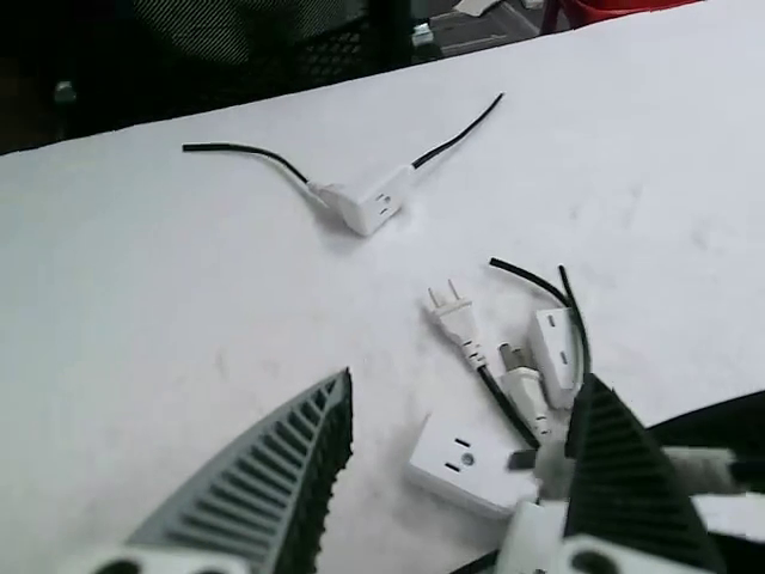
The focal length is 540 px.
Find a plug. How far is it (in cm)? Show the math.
Position in the image: (458, 460)
Edges: (416, 444), (534, 496)
Apparent span = sqrt((534 - 416)**2 + (496 - 444)**2) = 129 px
True span ~ 4.9 cm
Depth = focal length * true span / apparent span = 540 * 4.9 / 129 = 20.5 cm
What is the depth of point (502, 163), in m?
0.33
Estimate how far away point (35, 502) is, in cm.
23.7
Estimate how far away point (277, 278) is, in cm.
30.2
